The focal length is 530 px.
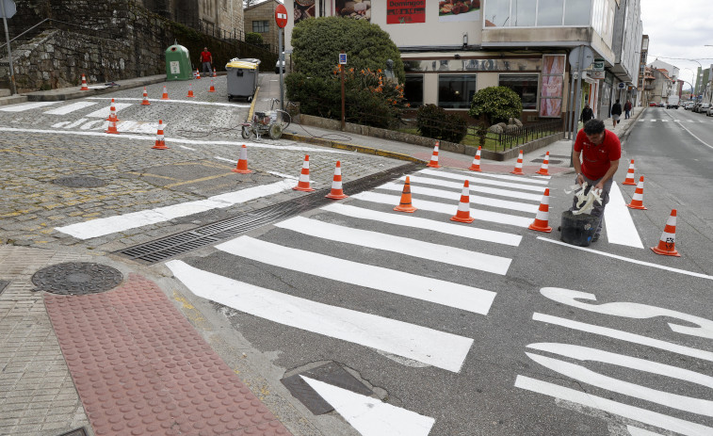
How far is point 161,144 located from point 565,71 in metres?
20.2

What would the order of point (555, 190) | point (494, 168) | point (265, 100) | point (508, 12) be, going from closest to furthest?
1. point (555, 190)
2. point (494, 168)
3. point (265, 100)
4. point (508, 12)

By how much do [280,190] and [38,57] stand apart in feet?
57.1

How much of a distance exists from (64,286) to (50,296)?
0.23 meters

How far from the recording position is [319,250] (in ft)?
22.8

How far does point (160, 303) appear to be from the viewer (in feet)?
16.5

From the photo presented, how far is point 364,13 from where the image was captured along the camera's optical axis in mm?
28500

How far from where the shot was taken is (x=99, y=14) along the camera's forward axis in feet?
97.9

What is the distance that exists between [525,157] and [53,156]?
13.9m

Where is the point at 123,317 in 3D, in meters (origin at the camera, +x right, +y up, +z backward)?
(-2.03, -0.87, -4.64)

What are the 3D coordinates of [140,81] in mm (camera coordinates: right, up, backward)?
(-11338, 7179, -27906)

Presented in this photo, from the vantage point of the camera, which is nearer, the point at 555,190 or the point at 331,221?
the point at 331,221

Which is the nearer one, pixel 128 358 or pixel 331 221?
pixel 128 358

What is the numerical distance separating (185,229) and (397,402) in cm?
481

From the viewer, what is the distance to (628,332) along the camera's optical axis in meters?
4.92

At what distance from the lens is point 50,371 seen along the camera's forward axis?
12.2 feet

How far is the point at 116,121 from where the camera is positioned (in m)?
15.6

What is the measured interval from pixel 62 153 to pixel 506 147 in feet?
42.9

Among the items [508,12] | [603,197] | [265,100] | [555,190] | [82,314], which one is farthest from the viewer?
[508,12]

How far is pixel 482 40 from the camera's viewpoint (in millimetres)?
25594

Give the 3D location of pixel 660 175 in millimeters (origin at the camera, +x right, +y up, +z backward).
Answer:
(8744, 1218, -15258)

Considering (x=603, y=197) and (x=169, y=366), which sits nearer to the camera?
(x=169, y=366)

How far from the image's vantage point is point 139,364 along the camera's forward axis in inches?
154
